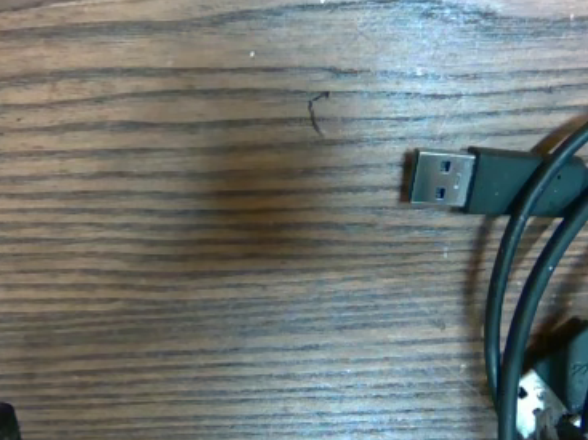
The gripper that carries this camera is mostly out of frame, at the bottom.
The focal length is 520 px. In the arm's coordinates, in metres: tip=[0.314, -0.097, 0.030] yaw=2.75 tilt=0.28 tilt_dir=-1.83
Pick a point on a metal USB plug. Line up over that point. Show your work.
Metal USB plug: pixel (443, 173)
Going straight down, the gripper lands at: (283, 358)
Error right in the image ≈ 0.036 m
Error up in the image ≈ 0.047 m
Image right, in the arm's axes = (cos(yaw), sin(yaw)) = (cos(2.75), sin(2.75)) = (-0.924, 0.382)
Image up, in the arm's axes = (-sin(yaw), cos(yaw)) = (-0.382, -0.924)
Move = error right × image right + error up × image up = 0.036 × (-0.924, 0.382) + 0.047 × (-0.382, -0.924) = (-0.051, -0.030) m
Target = tip + move = (0.314, -0.097) + (-0.051, -0.030) = (0.263, -0.127) m
Distance to move = √((-0.051)² + (-0.030)²) = 0.059 m
Lined up to begin with (within 0.02 m)? 0.059 ≥ 0.02, so no
